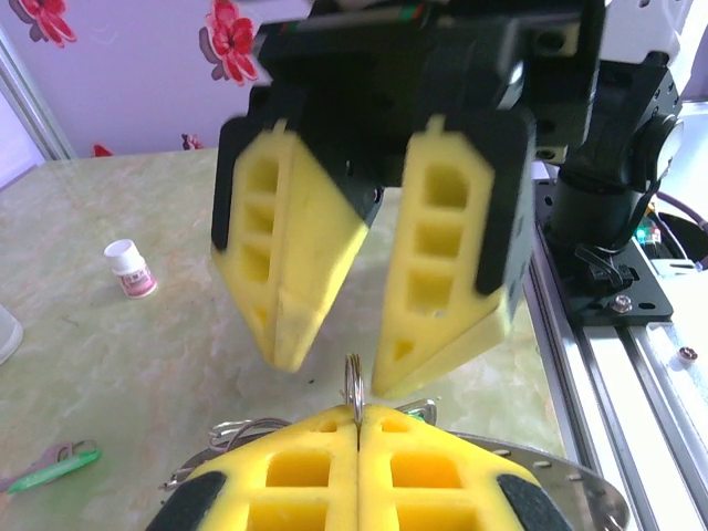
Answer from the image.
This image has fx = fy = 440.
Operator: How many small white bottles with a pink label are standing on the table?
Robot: There is one small white bottle with a pink label.
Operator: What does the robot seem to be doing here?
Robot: It seems to be holding a metal ring with its gripper, perhaps to pass it to or take it from the other gripper.
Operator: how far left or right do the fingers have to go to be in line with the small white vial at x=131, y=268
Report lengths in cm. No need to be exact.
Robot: left by 21
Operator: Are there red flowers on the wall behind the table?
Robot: Yes, the wall is decorated with red flowers.
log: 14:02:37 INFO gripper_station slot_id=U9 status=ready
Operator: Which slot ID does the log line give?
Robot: U9
